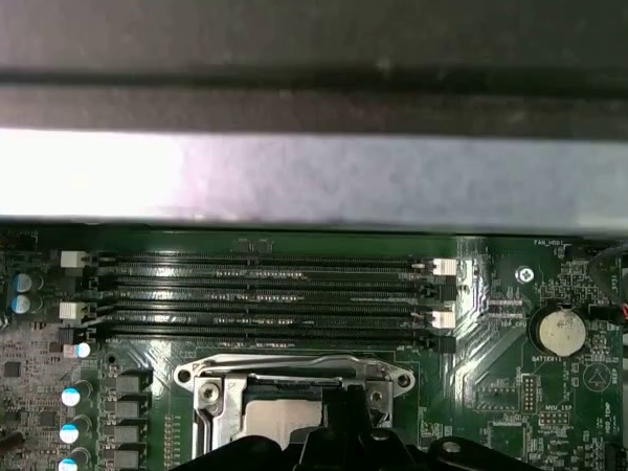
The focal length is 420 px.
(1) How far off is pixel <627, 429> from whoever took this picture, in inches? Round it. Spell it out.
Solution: seven inches
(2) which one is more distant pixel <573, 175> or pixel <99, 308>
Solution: pixel <99, 308>
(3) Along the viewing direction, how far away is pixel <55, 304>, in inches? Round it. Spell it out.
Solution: seven inches
